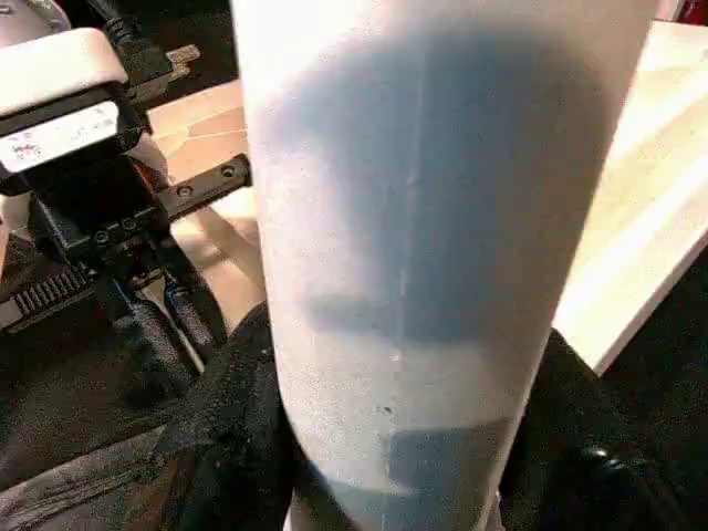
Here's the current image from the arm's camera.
closer to camera (the spot at column 570, row 434 vs the tube at pixel column 431, row 221) - The tube at pixel column 431, row 221.
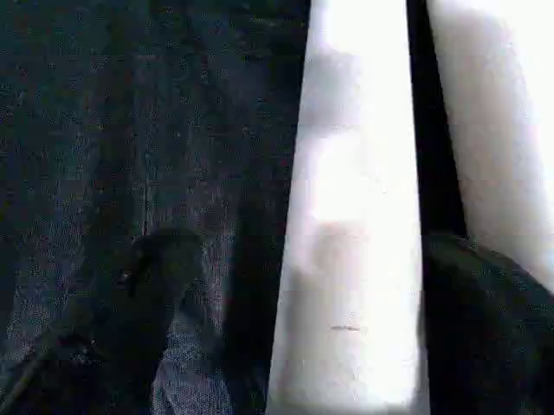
closer to camera (the leg at pixel column 355, row 208 vs the spot at column 28, row 171) - The leg at pixel column 355, row 208.
